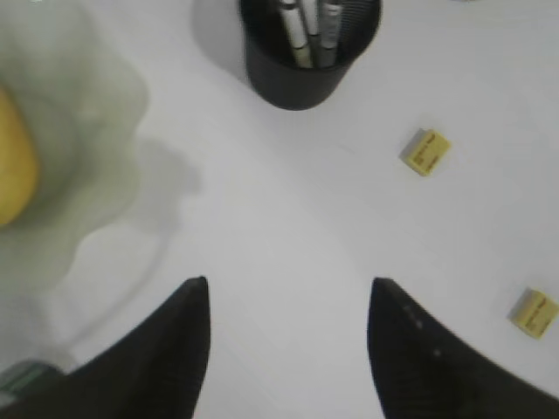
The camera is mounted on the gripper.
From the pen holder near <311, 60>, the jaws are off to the left as seen in the photo.
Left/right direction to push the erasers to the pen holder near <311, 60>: left.
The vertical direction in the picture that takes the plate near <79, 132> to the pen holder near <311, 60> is up.
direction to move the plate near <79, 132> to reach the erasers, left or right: right
